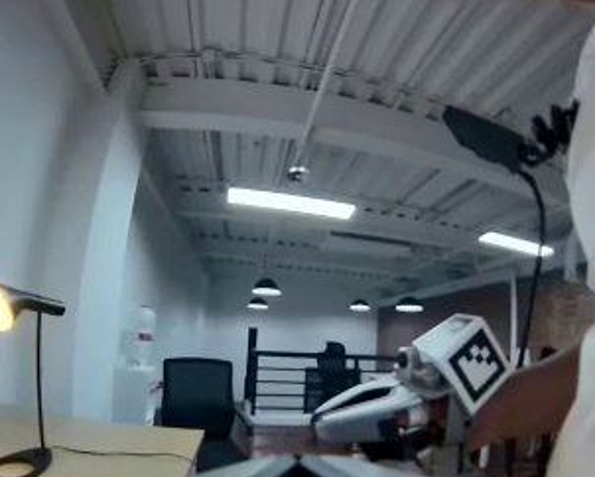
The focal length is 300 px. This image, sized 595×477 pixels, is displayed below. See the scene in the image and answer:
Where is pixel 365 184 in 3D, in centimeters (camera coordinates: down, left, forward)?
(-60.3, -73.9, 332.1)

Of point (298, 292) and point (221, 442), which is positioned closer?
point (221, 442)

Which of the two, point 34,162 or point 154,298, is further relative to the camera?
point 154,298

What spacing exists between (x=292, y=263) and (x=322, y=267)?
0.44 m

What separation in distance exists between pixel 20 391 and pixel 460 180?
3.85 metres

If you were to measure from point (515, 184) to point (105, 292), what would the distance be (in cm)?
315.0

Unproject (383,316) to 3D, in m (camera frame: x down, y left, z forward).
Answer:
(1.208, -1.393, 4.598)

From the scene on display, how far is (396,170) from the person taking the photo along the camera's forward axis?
302.1 centimetres

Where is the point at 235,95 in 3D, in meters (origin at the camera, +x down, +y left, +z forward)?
(-0.985, 0.402, 1.998)

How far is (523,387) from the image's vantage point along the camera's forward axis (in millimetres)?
262

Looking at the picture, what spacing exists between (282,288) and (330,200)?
229.8cm

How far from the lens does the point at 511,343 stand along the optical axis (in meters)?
3.84

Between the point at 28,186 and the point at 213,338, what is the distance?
347.5 cm

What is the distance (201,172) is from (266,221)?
0.98 meters

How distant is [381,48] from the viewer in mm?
1741

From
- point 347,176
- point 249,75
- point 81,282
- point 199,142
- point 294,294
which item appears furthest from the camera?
point 294,294

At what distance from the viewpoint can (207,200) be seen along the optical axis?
11.757ft

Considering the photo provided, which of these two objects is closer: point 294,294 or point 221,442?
point 221,442

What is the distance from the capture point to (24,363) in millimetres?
974

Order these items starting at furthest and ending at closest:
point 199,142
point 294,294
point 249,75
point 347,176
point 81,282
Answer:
point 294,294 > point 347,176 > point 199,142 > point 249,75 > point 81,282

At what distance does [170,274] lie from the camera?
3.39m

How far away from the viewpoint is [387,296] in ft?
15.44

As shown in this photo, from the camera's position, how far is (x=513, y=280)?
409.8 cm
